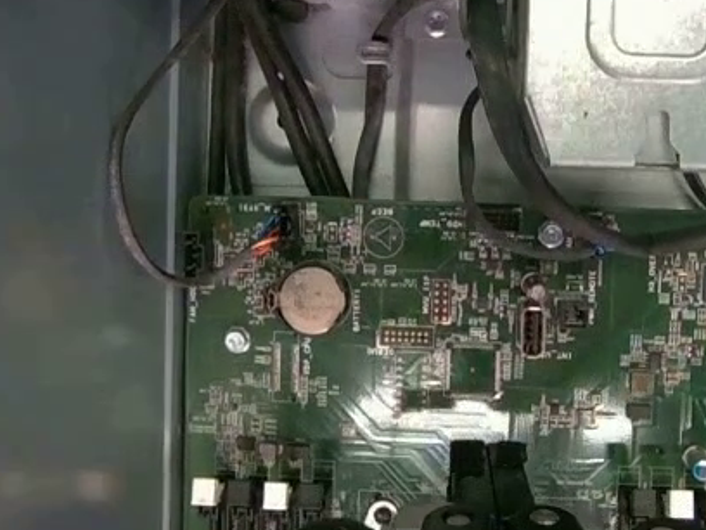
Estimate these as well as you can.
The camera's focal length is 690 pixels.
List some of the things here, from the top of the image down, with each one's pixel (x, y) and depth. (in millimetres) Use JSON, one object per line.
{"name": "silver screw", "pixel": [436, 23], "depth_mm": 216}
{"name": "black cable", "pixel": [236, 54], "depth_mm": 221}
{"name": "black cable", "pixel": [303, 153], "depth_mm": 217}
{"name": "silver screw", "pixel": [551, 234], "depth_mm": 206}
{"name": "silver screw", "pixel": [236, 340], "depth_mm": 208}

